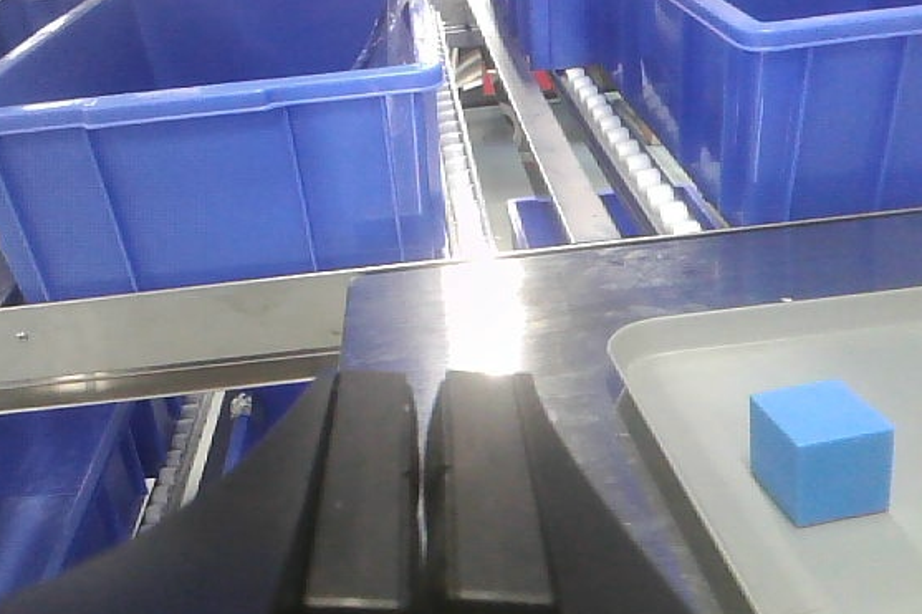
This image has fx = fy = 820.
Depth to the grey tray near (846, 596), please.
approx. 278 millimetres

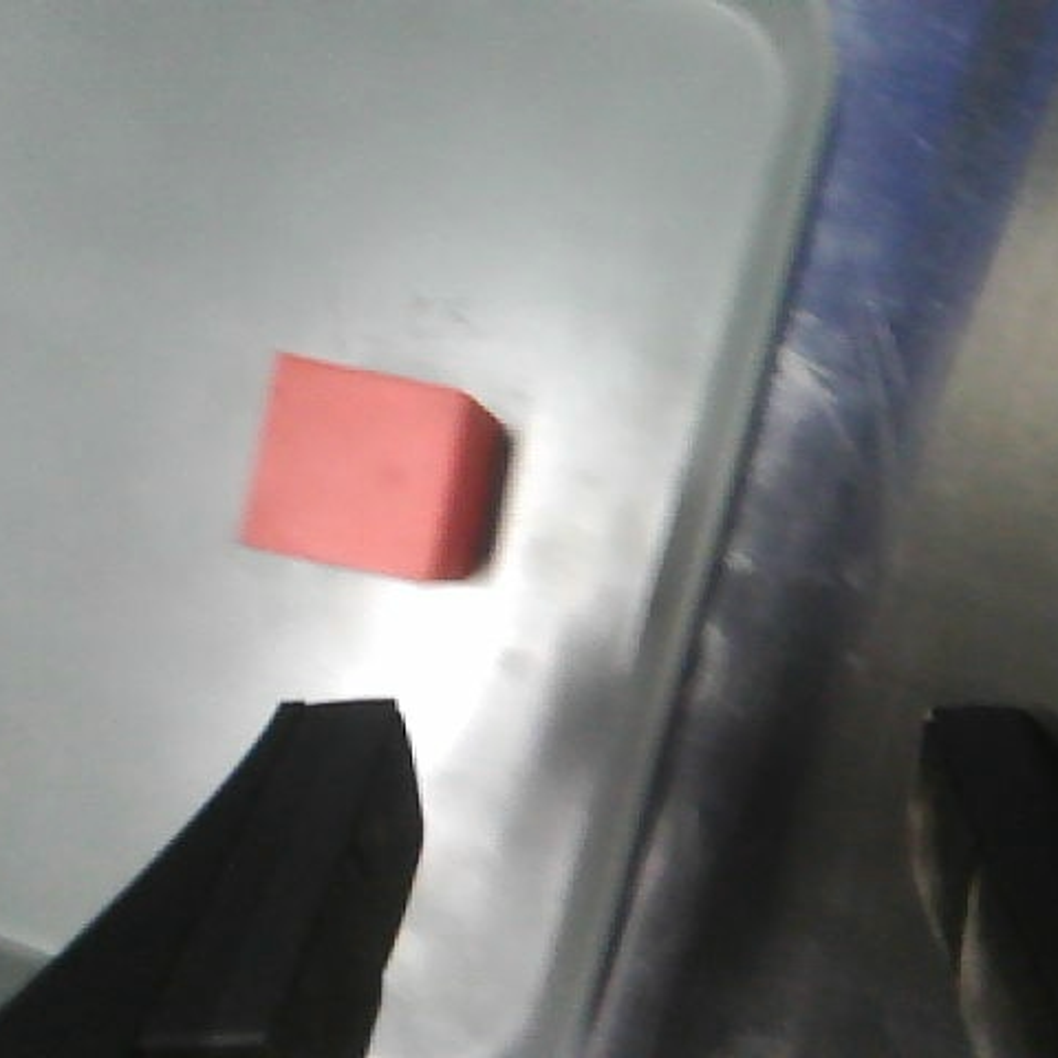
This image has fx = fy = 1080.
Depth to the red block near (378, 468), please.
approx. 184 millimetres

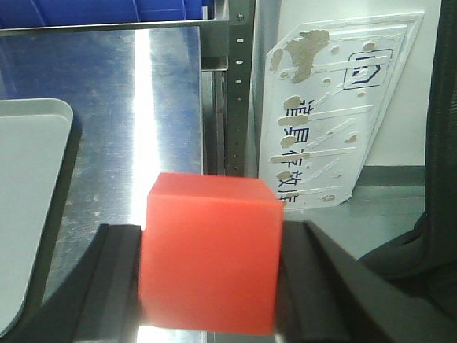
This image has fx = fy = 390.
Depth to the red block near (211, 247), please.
approx. 90 millimetres

